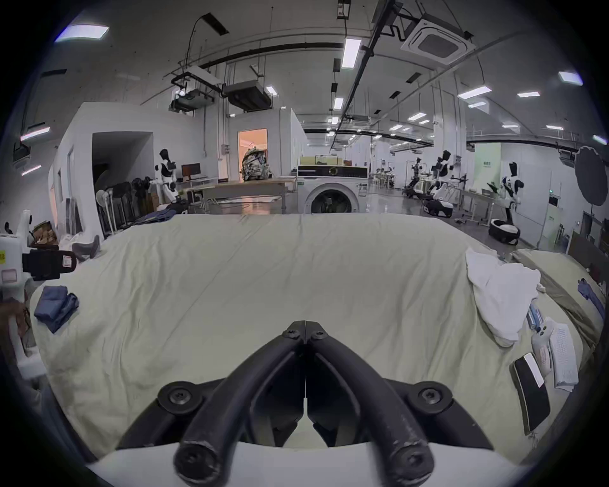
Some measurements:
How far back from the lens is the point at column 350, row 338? Approximately 26.1 centimetres.
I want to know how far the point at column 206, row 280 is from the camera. Approximately 39.6 centimetres.
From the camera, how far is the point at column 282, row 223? Approximately 81.3 centimetres.
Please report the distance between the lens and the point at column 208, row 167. Approximately 531.5 centimetres.
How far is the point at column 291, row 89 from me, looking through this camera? Approximately 596.2 centimetres.
